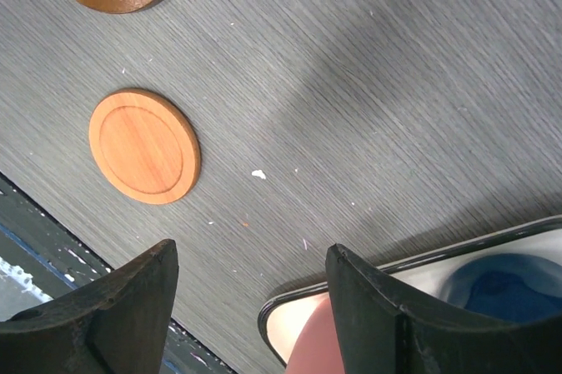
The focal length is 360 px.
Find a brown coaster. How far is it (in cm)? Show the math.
Position in the image: (141, 132)
Edges: (100, 102), (189, 191)
Span in pixels = √((189 − 100)² + (191 − 102)²) = 126 px
Real span ≈ 8.9 cm
Distance = focal length × real span ÷ span in pixels = 360 × 8.9 ÷ 126 = 25.4 cm
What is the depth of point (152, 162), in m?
0.27
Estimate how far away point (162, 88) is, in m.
0.24
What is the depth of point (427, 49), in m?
0.19
